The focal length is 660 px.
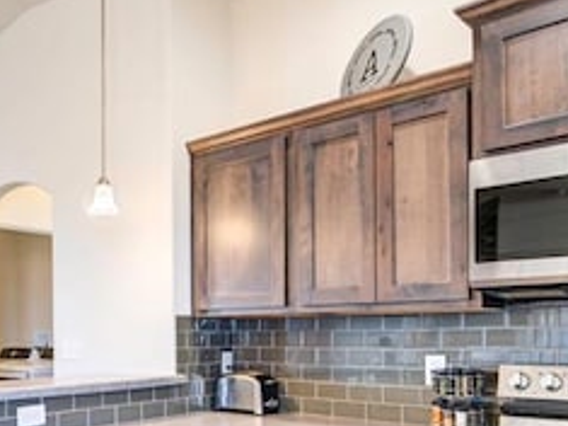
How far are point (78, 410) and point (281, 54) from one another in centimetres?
202

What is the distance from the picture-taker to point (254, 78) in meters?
3.55

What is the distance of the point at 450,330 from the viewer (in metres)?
2.81

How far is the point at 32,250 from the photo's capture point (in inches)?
279

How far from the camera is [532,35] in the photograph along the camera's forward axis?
7.97 feet

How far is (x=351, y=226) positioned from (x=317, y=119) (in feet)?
1.52

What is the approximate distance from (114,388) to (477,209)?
1479mm

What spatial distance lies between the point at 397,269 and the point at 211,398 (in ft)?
3.69

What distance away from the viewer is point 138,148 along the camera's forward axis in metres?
3.21

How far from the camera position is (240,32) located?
11.9 feet

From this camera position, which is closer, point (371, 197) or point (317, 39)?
point (371, 197)

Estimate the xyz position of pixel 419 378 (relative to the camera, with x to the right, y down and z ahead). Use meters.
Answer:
(0.54, 0.70, 2.84)

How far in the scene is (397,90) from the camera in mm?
2680

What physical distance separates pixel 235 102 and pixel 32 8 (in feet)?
4.27

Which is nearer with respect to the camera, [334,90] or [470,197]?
[470,197]

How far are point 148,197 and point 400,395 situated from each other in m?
1.44

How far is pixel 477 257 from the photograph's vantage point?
2.41m

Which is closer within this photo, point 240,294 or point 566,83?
point 566,83

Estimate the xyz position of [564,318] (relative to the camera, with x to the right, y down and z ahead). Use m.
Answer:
(0.97, 0.41, 2.62)

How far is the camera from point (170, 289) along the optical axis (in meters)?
3.01

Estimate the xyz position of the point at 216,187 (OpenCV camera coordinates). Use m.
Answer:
(-0.33, -0.10, 3.09)
